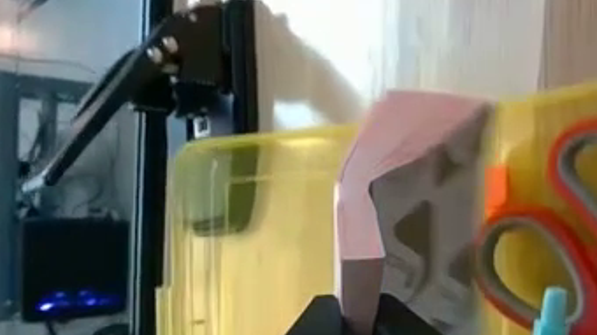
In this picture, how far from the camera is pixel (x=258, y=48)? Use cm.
I'd estimate 37.2 centimeters.
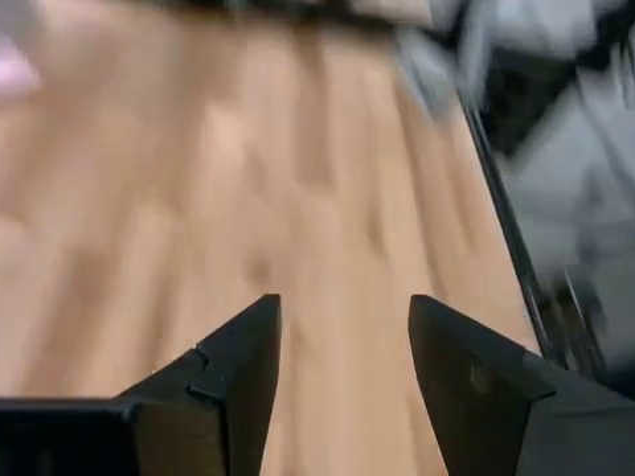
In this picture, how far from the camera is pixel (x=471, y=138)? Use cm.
I'd estimate 56.8 centimeters.
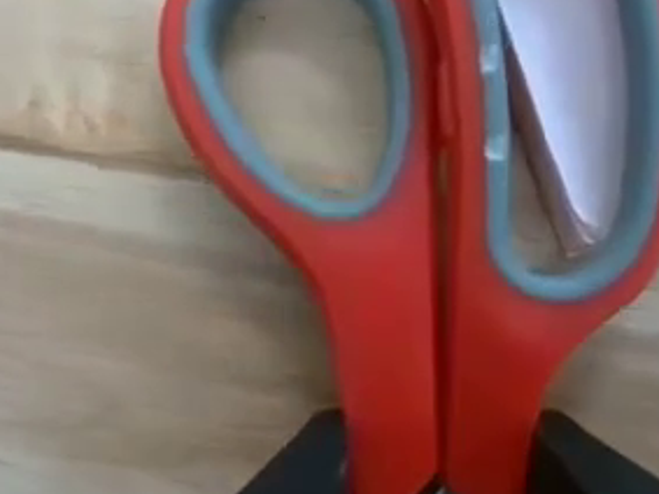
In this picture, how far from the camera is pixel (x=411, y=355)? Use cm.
I'd estimate 9.5 centimeters.
